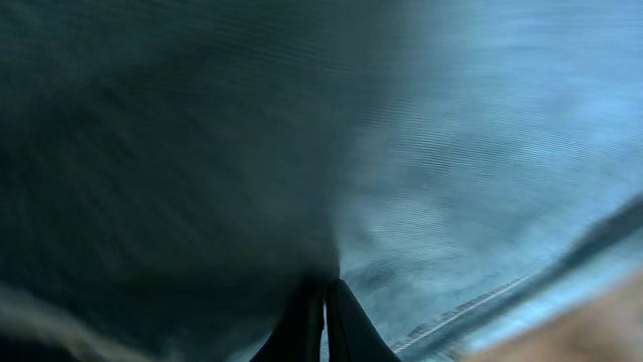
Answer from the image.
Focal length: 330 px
How far is pixel (373, 346) from where the picture was taken?
A: 2.7 centimetres
B: 5.8 centimetres
C: 12.6 centimetres

B

